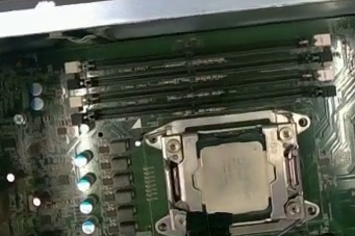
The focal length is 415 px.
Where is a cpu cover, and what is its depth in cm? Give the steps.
Pixel: (180, 172)
Edge pixels: (166, 182), (299, 168)
Span in pixels = √((299 - 166)² + (182 - 168)²) = 134 px
True span ≈ 8.2 cm
Distance from the camera = focal length · true span / span in pixels = 415 · 8.2 / 134 = 25.4 cm
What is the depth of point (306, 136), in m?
0.26
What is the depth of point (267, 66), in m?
0.25
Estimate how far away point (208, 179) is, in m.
0.25
